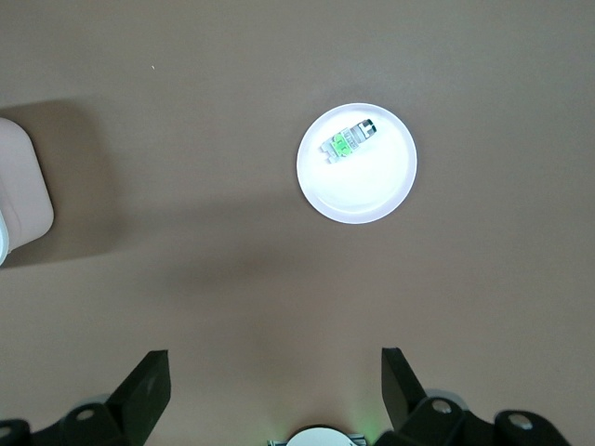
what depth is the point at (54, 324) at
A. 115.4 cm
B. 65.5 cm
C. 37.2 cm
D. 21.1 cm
B
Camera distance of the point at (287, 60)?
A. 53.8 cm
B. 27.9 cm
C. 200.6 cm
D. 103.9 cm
A
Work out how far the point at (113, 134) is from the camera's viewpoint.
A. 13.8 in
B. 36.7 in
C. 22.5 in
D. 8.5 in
C
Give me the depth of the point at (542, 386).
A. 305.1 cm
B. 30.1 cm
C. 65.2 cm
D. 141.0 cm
C
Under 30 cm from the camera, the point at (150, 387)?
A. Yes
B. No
A
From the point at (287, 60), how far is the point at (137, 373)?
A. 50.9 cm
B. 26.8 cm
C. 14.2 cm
A
